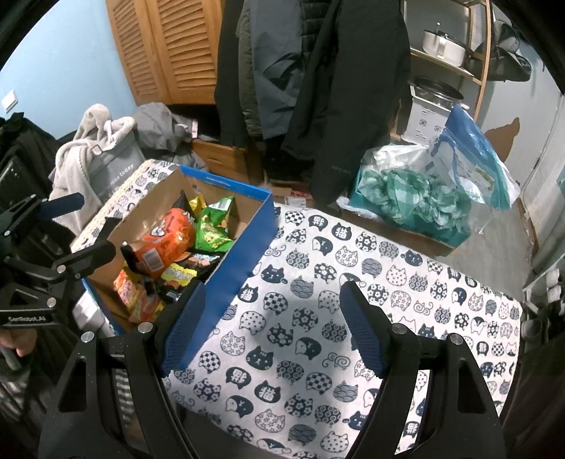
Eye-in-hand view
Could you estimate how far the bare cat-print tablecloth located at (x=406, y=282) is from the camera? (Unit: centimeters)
33.6 centimeters.

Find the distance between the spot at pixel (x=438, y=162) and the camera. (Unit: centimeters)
About 41.5 centimeters from the camera.

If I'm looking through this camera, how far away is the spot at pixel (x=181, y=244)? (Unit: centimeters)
About 30.7 centimeters from the camera.

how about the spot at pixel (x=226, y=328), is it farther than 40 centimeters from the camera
no

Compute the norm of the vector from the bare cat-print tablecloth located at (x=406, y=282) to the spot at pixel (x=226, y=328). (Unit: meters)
approx 0.322 meters

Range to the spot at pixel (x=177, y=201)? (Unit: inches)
13.3 inches.

